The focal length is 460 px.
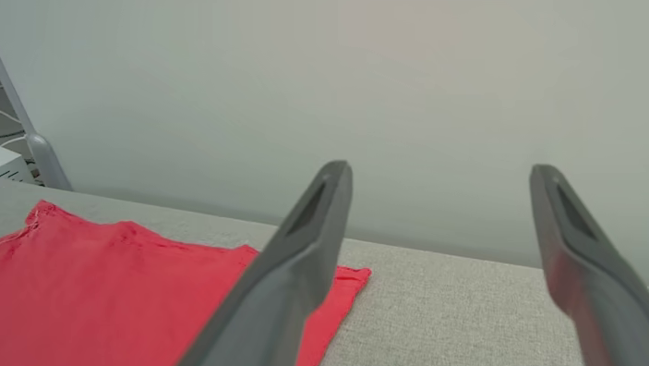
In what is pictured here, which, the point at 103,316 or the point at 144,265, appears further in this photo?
the point at 144,265

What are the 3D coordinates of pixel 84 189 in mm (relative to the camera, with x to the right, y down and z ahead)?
(-427, 6, 930)

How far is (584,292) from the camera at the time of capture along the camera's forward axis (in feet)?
0.231

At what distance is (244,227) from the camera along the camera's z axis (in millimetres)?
502

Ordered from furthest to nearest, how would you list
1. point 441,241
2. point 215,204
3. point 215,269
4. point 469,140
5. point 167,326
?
point 215,204 → point 441,241 → point 469,140 → point 215,269 → point 167,326

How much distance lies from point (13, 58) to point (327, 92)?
53.4 centimetres

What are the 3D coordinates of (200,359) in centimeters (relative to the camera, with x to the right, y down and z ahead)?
(-1.6, 2.3, 6.8)

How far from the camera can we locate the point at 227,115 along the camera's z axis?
657 mm

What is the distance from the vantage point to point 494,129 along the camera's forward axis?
495 mm

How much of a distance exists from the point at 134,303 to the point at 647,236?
0.544 metres

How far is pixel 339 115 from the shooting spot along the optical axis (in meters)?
0.575

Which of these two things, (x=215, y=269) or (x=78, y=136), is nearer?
(x=215, y=269)

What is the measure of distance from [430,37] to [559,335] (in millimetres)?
310

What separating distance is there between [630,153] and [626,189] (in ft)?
0.167

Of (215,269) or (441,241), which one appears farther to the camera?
(441,241)

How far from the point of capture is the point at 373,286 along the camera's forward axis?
40.4 centimetres

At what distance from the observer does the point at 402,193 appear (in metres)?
0.610

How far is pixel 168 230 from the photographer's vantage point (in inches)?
19.32

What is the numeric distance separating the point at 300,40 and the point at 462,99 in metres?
0.201

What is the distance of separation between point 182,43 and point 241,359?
60.5cm

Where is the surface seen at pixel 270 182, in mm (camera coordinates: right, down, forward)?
(-76, -2, 703)

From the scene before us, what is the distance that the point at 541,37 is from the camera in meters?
0.409

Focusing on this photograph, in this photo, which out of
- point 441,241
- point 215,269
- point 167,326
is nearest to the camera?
point 167,326
